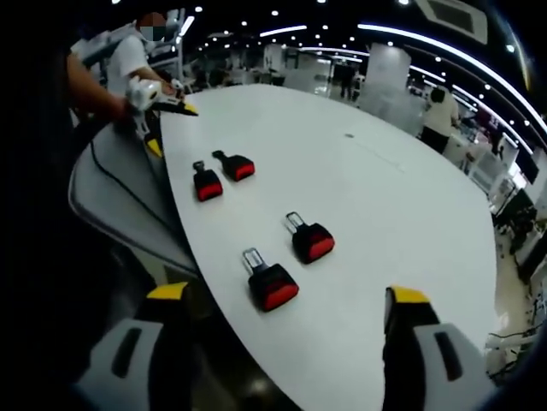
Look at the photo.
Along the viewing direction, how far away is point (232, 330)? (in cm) About 17.9 centimeters
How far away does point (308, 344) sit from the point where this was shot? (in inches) About 6.7 inches
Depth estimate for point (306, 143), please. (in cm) About 52.6 centimeters
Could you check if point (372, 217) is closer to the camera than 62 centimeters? Yes
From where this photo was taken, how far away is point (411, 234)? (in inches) About 11.5 inches
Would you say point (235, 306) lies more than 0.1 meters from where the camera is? Yes
